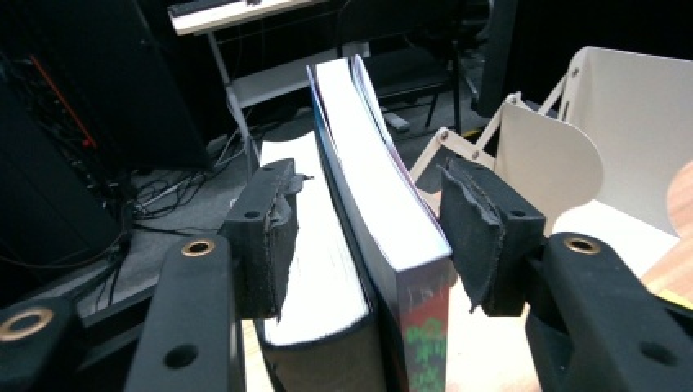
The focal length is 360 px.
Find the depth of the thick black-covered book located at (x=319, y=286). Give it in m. Approximately 0.13 metres
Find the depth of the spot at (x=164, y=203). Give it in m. Approximately 1.68 metres
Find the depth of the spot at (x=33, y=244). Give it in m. Approximately 1.21 metres
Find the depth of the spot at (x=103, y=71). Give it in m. Approximately 1.40 metres
